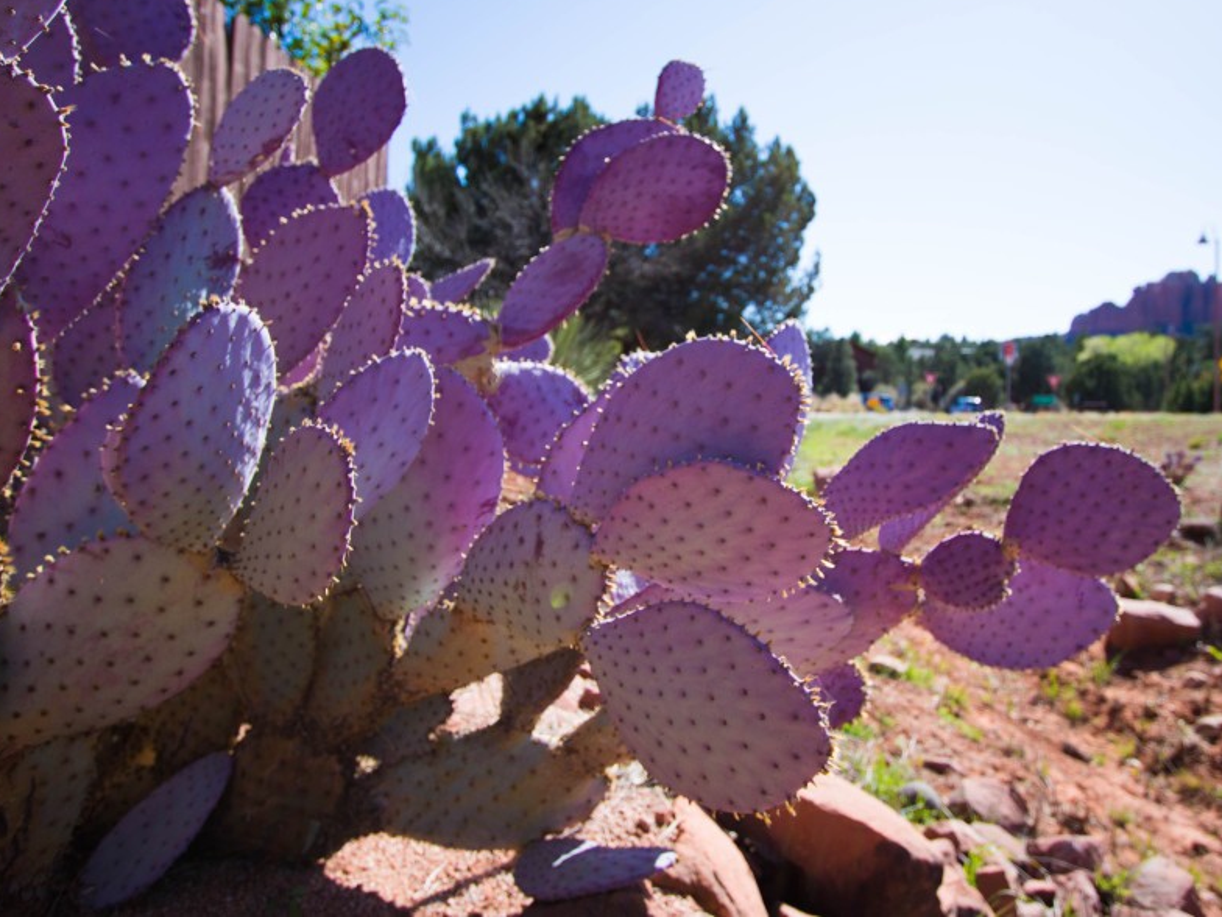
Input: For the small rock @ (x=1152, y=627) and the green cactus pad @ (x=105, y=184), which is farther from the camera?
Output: The small rock
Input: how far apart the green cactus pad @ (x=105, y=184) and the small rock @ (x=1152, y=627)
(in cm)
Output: 184 cm
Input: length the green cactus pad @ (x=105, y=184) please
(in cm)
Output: 19 cm
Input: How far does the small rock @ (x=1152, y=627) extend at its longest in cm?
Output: 17 cm
